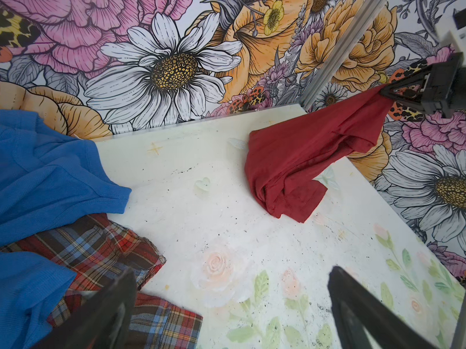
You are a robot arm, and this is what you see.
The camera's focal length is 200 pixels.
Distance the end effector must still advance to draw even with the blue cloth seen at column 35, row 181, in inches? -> About 6.8 inches, forward only.
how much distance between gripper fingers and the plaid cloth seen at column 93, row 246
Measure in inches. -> I'd put it at 11.5 inches.
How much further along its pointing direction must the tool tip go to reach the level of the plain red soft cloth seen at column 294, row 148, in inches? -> The plain red soft cloth seen at column 294, row 148: 13.3 inches.
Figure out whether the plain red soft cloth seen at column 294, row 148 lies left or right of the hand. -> right
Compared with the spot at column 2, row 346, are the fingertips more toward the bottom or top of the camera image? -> The fingertips are closer to the top edge than the spot at column 2, row 346.
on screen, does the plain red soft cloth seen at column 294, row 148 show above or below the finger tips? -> The plain red soft cloth seen at column 294, row 148 appears above the finger tips in the image.
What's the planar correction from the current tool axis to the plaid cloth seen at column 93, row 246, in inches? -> To line the gripper up with the plaid cloth seen at column 93, row 246 in its own frame, it should move 8.1 inches to the left and 5.5 inches down.
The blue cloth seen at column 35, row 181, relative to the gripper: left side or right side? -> Left!
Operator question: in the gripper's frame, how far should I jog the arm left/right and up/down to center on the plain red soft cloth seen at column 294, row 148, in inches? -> To line the gripper up with the plain red soft cloth seen at column 294, row 148 in its own frame, it should move 5.4 inches to the right and 2.7 inches down.
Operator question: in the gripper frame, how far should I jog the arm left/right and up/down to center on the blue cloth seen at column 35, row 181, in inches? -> To line the gripper up with the blue cloth seen at column 35, row 181 in its own frame, it should move 10.4 inches to the left and 1.8 inches down.
